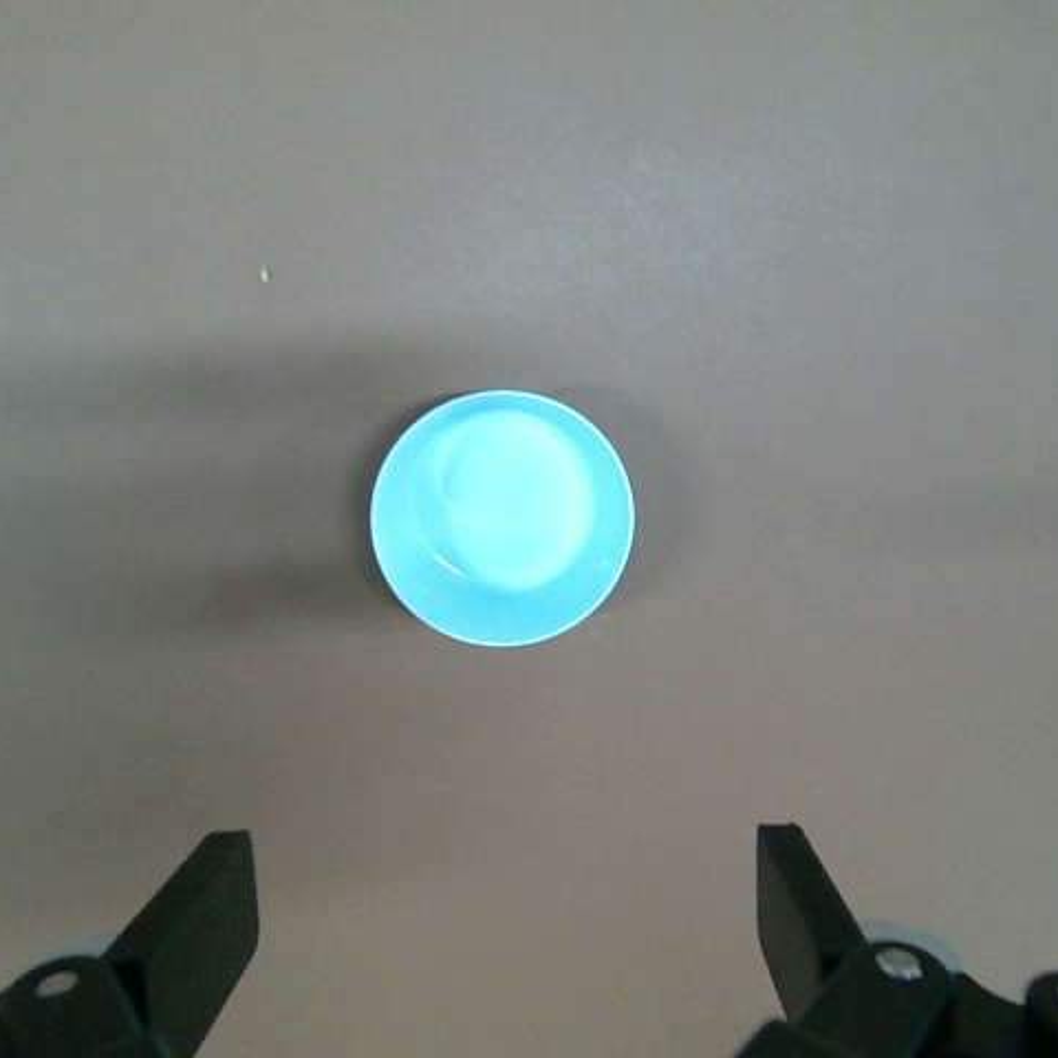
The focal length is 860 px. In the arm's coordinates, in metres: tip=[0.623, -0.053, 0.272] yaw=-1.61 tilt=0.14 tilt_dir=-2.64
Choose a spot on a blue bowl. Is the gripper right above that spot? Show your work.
Blue bowl: at (501, 497)
Going straight down, the gripper lands at: (495, 523)
Gap right in the image ≈ 0.003 m
Gap up in the image ≈ 0.013 m
Image right, in the arm's axes = (cos(yaw), sin(yaw)) = (cos(-1.61), sin(-1.61)) = (-0.039, -0.999)
Image up, in the arm's axes = (-sin(yaw), cos(yaw)) = (0.999, -0.039)
Move = gap right × image right + gap up × image up = 0.003 × (-0.039, -0.999) + 0.013 × (0.999, -0.039) = (0.013, -0.004) m
Goal = tip + move = (0.623, -0.053) + (0.013, -0.004) = (0.636, -0.057) m
Length of the move = √(0.013² + (-0.004)²) = 0.014 m
Lined up (within 0.02 m)? 0.014 < 0.02, so yes
